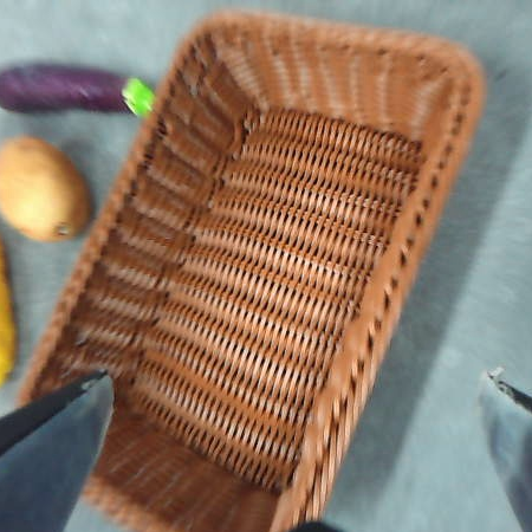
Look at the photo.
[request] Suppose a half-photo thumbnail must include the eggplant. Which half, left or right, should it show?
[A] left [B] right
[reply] A
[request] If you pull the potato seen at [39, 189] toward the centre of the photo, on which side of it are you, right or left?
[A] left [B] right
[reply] B
